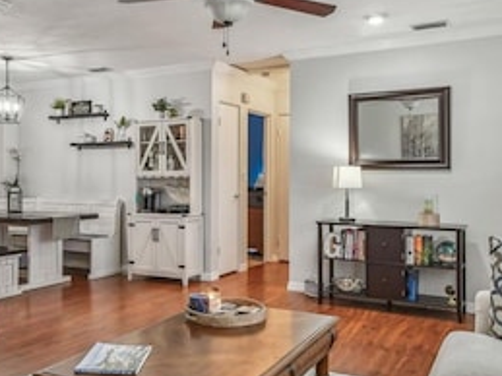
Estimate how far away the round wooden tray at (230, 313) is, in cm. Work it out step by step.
Opposite edges: (184, 313), (266, 313)
Physical span ~ 36.7 cm
Span in pixels = 266 - 184 = 82 px
Focal length ~ 560 px
Depth = focal length * physical span / span in pixels = 560 * 36.7 / 82 = 250.6 cm
